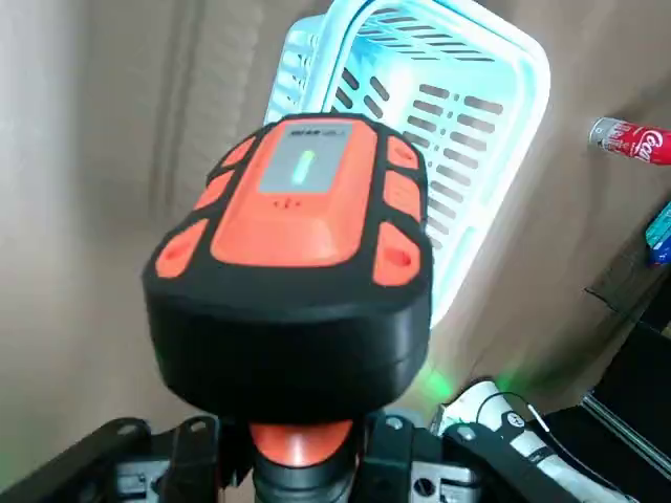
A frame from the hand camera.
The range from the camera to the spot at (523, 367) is 41.0 inches.
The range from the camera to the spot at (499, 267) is 30.6 inches.
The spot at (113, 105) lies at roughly 14.9 inches from the camera.
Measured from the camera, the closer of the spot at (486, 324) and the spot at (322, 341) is the spot at (322, 341).
